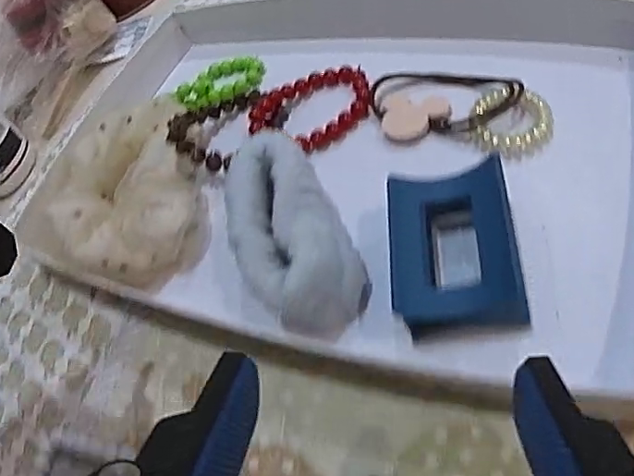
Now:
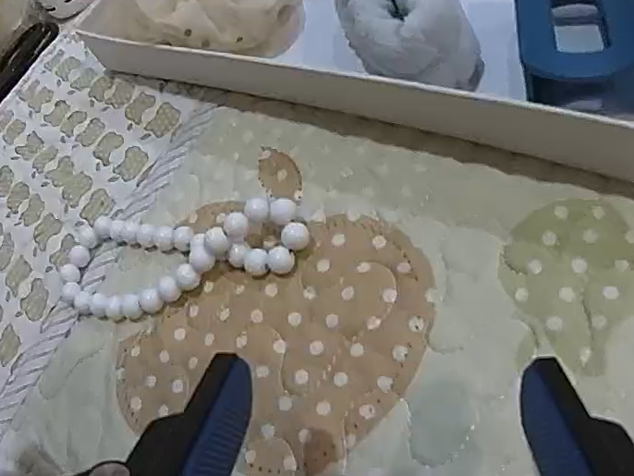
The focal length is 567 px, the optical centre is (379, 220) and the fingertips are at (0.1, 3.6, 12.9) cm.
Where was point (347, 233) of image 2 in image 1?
[260, 459]
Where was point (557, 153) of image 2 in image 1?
[434, 386]
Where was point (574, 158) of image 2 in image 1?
[449, 391]
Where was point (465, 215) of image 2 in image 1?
[359, 441]
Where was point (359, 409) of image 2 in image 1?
out of view
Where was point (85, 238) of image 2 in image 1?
[44, 448]
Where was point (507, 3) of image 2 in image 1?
[384, 233]
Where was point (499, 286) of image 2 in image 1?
out of view
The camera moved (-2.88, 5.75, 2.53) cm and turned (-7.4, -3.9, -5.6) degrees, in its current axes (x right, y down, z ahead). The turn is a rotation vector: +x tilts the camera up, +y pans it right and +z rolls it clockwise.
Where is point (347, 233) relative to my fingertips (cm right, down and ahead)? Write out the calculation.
In image 1: (260, 459)
Lens distortion: too large to triangulate
Depth ~ 19.5 cm
Right of the camera = (x - centre x) * depth / focal length = (347 - 379) * 19.5 / 567 = -1.1 cm
Down from the camera = (y - centre y) * depth / focal length = (233 - 220) * 19.5 / 567 = 0.4 cm
From the fingertips = (right, down, depth) - fingertips = (-1.1, 0.4, 19.5) - (0.1, 3.6, 12.9) = (-1.2, -3.2, 6.6) cm
Would the fingertips close on that exact spot? no
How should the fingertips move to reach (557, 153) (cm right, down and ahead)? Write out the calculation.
In image 1: (434, 386)
Lens distortion: small
Without the rotation = (434, 386) rotated by (7.4, 3.9, 5.6) degrees = (458, 316)
Disparity in y = 316 - 153 = 163 px
Pixels from centre = 316 - 220 = 96 px
Depth = (focal length * move down - pixels from centre * move ahead) / disparity = (567 * 5.75 - 96 * 2.53) / 163 = (3260.25 - 242.88) / 163 = 3017.37 / 163 = 18.5 cm
Right of the camera ~ 6.1 cm
Down from the camera ~ -2.3 cm
From the fingertips = (right, down, depth) - fingertips = (6.1, -2.3, 18.5) - (0.1, 3.6, 12.9) = (6.0, -5.9, 5.6) cm
Would the fingertips close on that exact spot? no
